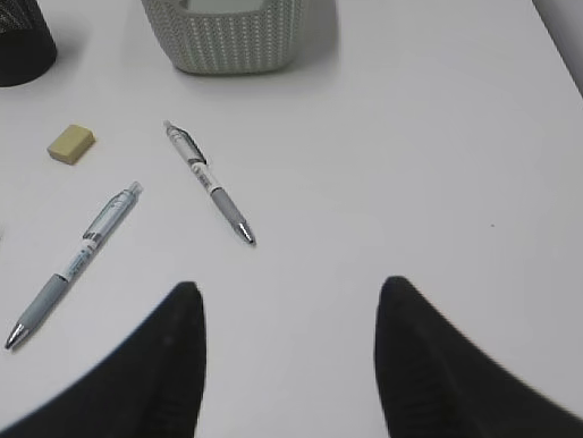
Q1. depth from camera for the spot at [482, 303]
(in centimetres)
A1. Estimated at 37.1 cm.

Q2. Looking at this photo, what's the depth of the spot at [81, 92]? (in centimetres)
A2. Looks like 50.5 cm.

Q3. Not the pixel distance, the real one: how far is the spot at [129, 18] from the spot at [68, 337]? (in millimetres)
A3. That's roughly 348 mm.

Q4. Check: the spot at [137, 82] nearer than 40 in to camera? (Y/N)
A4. Y.

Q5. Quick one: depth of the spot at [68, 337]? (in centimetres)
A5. Approximately 36.5 cm.

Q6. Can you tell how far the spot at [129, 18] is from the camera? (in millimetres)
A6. It's about 569 mm away.

